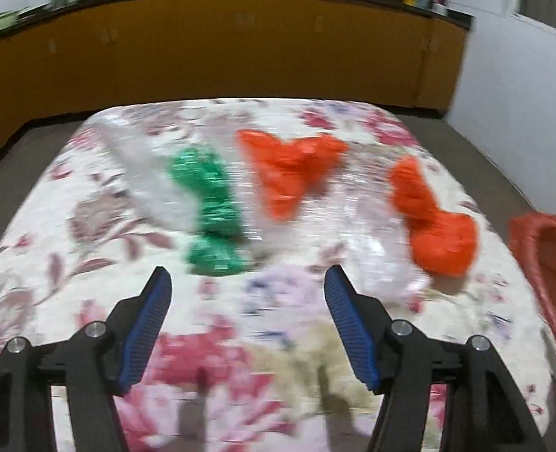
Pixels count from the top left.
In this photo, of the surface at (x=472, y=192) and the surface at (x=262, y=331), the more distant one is the surface at (x=472, y=192).
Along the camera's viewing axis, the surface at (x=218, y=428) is 0.136 m out.
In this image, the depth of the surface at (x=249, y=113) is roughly 0.421 m.
